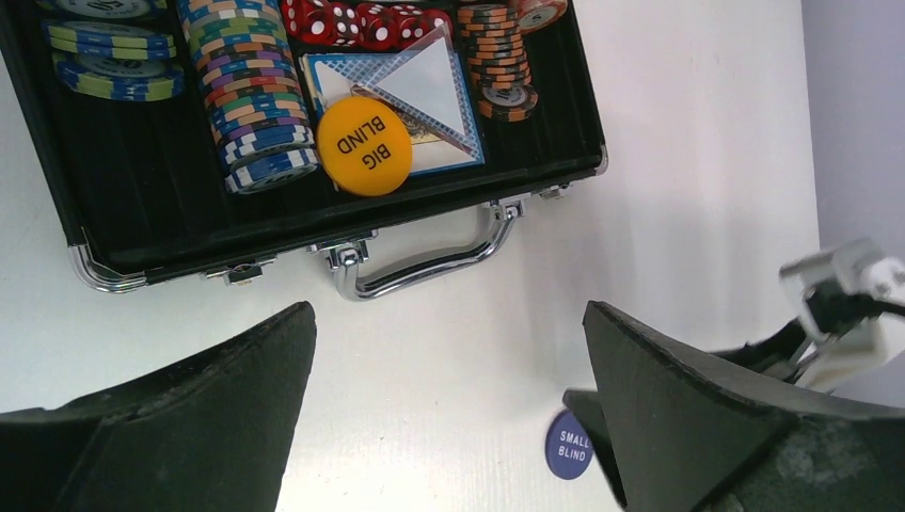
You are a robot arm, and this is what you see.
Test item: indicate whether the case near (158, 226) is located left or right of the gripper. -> Left
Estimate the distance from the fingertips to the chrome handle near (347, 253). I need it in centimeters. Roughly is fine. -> 9 centimeters
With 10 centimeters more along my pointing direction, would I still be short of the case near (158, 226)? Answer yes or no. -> No
